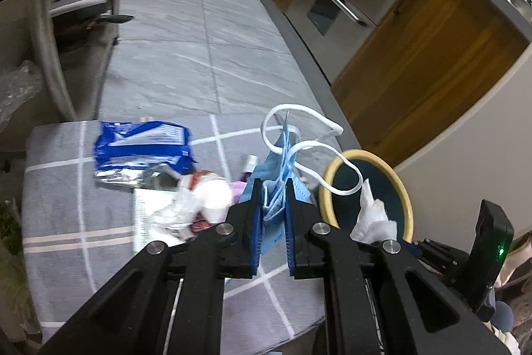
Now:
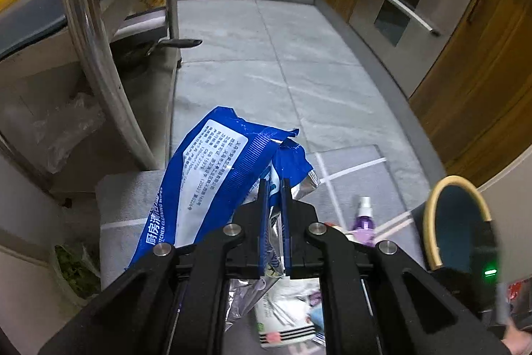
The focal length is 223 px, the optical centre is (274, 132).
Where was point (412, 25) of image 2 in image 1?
[341, 16]
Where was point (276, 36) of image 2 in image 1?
[211, 22]
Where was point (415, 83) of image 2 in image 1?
[339, 70]
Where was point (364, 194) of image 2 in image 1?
[253, 153]
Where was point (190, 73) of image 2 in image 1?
[124, 50]
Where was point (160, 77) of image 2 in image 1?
[95, 50]
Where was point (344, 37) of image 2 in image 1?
[279, 28]
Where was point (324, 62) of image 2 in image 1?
[253, 48]
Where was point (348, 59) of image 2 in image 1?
[279, 47]
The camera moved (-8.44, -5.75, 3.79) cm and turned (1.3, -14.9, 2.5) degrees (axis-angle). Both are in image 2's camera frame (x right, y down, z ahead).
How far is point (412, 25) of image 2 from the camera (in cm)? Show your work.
Match in image 1: (341, 16)
Lens distortion: too large to triangulate
Depth ≈ 66.5 cm
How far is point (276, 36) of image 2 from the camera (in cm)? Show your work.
Match in image 1: (211, 22)
Lens distortion: too large to triangulate
Depth ≈ 105.0 cm
